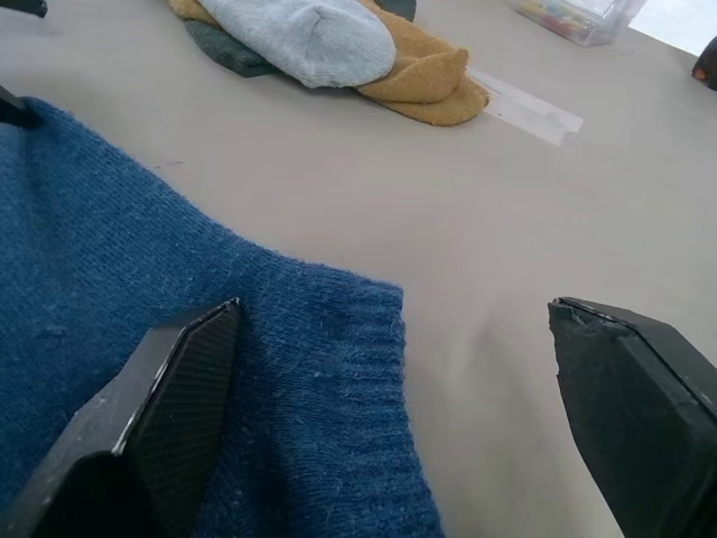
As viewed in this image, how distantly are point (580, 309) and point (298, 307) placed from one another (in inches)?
2.37

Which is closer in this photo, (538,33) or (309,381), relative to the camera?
(309,381)

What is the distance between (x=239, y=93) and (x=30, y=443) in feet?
0.501

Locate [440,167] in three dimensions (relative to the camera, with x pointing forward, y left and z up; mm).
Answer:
(188, -38, 43)

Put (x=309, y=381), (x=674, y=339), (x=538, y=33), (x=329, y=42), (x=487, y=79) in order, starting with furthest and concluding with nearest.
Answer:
1. (x=538, y=33)
2. (x=487, y=79)
3. (x=329, y=42)
4. (x=309, y=381)
5. (x=674, y=339)

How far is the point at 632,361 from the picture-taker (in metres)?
0.068

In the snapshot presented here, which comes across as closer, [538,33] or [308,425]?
[308,425]

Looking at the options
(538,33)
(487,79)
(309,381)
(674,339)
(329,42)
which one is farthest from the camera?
(538,33)

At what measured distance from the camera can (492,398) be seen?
116mm

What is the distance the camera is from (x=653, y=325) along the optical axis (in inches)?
2.90

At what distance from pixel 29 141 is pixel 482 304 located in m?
0.141

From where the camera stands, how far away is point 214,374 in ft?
0.274

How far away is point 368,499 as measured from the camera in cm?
7.7

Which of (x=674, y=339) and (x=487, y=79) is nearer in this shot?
(x=674, y=339)

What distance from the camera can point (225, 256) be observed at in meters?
0.105

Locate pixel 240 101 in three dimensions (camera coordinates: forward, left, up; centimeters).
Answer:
(18.4, 4.7, 6.9)

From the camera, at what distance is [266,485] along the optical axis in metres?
0.081

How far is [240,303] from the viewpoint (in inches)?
3.93

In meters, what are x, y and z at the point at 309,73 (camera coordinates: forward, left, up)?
(0.191, 0.018, 0.084)

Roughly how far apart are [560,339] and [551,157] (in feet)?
0.523

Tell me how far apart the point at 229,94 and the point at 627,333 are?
0.170m

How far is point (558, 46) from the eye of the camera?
0.368m
